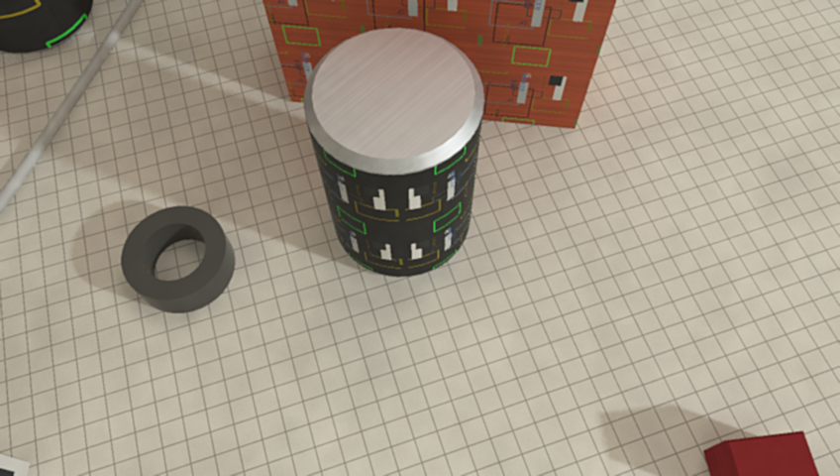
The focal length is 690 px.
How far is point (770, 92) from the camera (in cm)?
41.4
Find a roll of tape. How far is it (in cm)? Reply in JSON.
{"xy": [165, 235], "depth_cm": 36.3}
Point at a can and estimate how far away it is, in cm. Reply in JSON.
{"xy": [396, 147], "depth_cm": 26.7}
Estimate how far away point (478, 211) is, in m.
0.38
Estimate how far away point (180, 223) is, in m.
0.36
